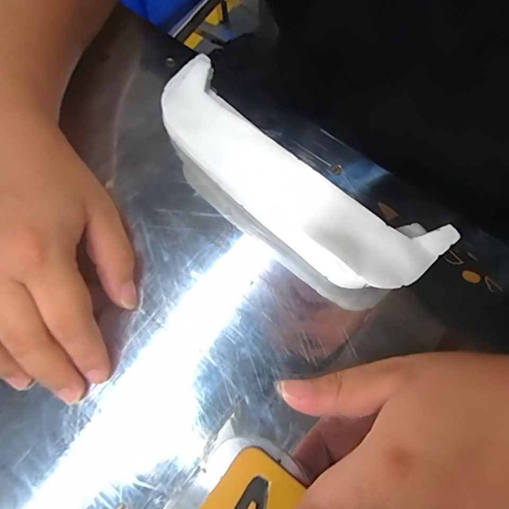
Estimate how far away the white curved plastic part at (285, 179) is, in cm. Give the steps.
Opposite edges: (162, 92), (424, 273)
Actual span ≈ 20.9 cm
Span in the image = √((424 - 162)² + (273 - 92)²) = 318 px
Focal length ≈ 390 px
Distance = focal length · actual span / span in the image = 390 · 20.9 / 318 = 25.6 cm
